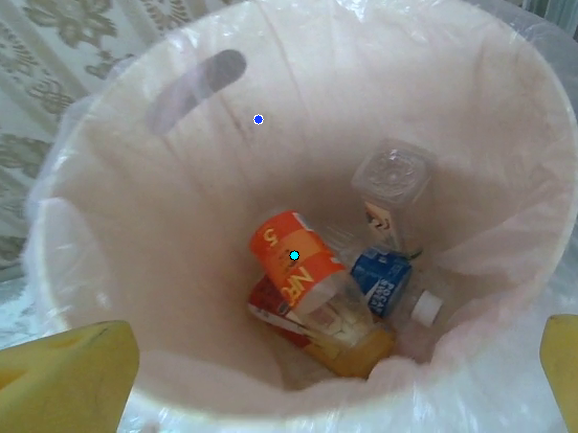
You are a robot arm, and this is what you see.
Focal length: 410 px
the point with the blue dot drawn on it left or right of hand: left
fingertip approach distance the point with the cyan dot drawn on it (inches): 8.8
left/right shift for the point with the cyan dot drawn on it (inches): left 1.3
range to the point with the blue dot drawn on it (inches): 13.6
